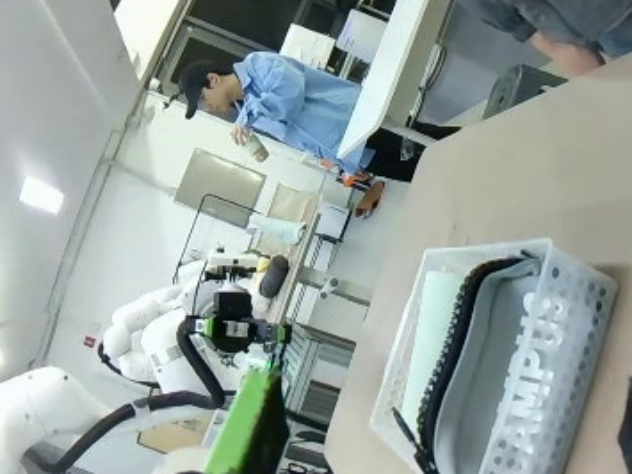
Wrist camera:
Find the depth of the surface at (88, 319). 6.066 m
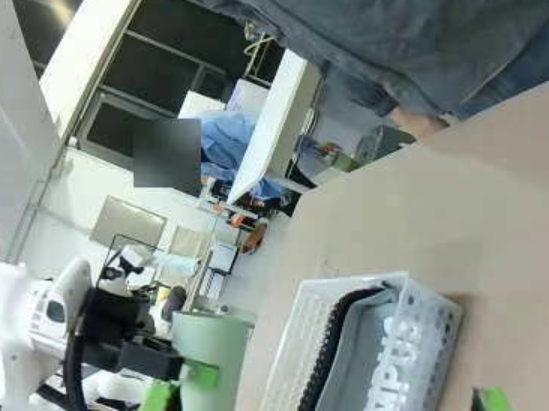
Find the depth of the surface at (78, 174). 6.308 m
